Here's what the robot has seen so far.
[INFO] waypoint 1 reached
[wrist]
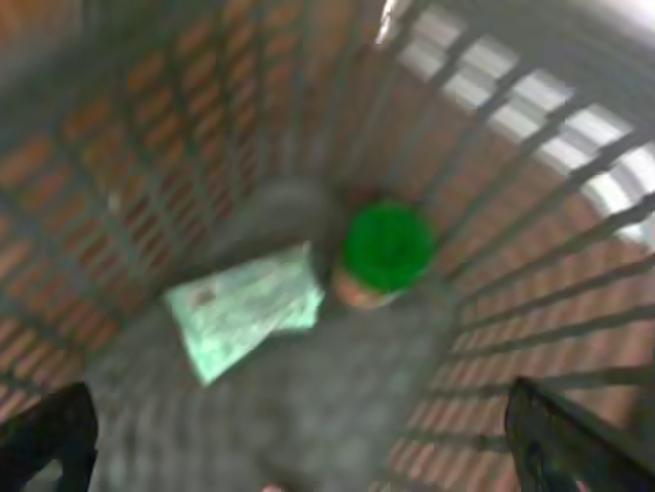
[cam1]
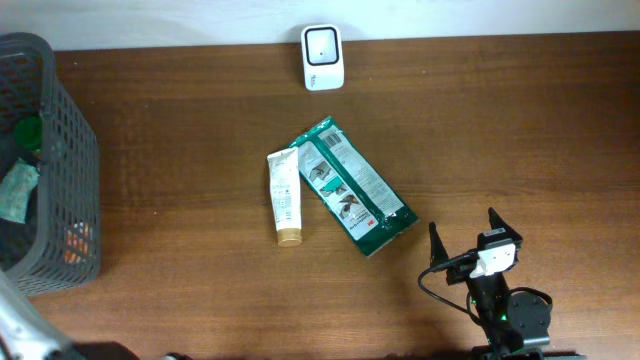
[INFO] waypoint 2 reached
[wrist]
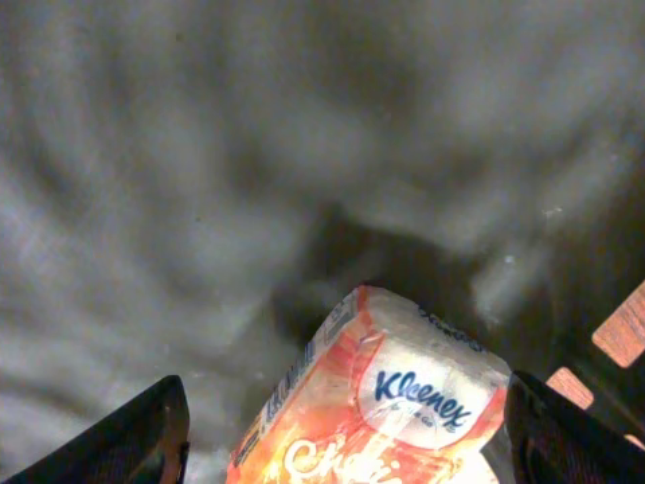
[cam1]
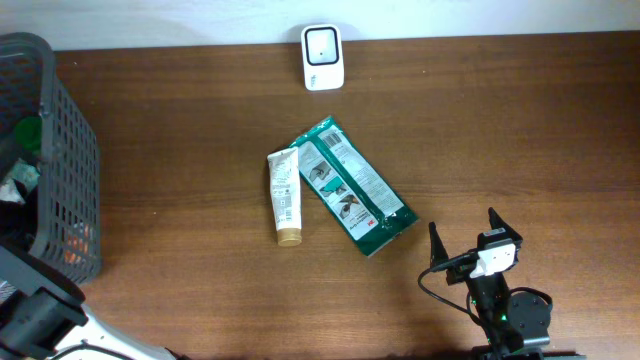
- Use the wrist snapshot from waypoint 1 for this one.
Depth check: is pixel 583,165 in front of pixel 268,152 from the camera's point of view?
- yes
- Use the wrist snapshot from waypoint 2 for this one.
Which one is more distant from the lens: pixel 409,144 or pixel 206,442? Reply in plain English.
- Pixel 206,442, by depth.
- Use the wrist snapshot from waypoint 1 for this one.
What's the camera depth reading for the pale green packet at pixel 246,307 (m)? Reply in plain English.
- 0.36 m from the camera.
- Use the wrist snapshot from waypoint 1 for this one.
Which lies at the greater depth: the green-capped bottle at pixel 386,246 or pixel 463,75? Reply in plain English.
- My answer is the green-capped bottle at pixel 386,246.
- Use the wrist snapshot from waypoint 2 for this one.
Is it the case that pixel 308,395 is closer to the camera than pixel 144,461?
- no
